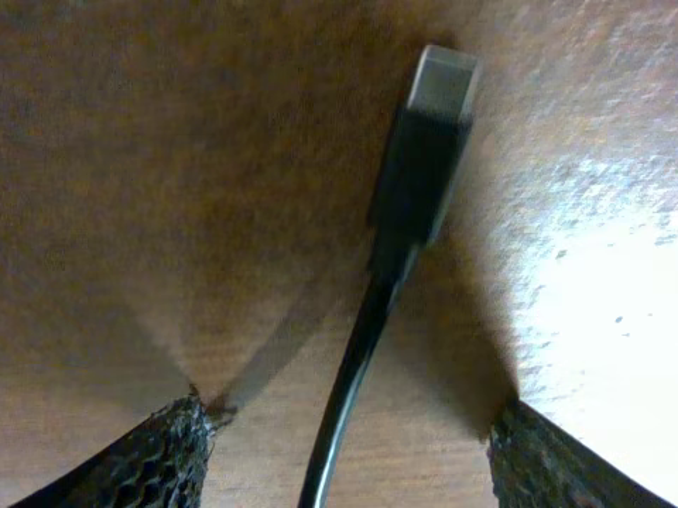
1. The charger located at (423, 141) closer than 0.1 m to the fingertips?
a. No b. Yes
b
